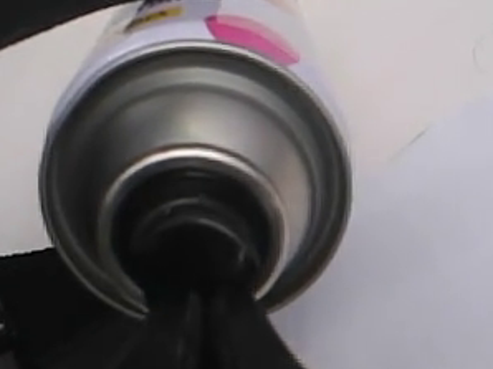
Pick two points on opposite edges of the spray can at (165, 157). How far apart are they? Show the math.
Actual size ~ 5.6 cm
Edge pixels: (42, 204), (328, 95)
Apparent size = sqrt((328 - 42)**2 + (204 - 95)**2) = 306 px
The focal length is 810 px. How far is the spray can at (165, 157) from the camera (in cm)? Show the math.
Distance = focal length * actual size / apparent size = 810 * 5.6 / 306 = 14.8 cm
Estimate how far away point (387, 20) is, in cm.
33.5
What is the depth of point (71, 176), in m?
0.146
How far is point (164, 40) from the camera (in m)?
0.140
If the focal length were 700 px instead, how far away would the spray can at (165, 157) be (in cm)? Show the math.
Distance = focal length * actual size / apparent size = 700 * 5.6 / 306 = 12.8 cm
